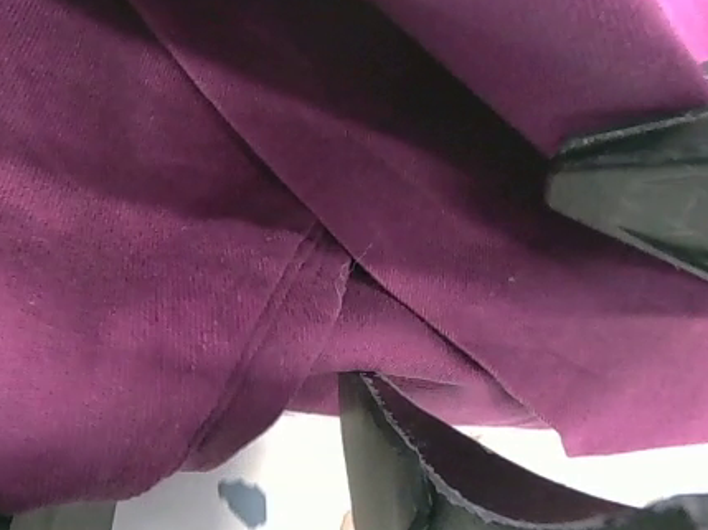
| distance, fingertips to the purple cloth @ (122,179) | 3 inches |
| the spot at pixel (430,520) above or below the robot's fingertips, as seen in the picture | below |
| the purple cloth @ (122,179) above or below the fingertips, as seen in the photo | above |
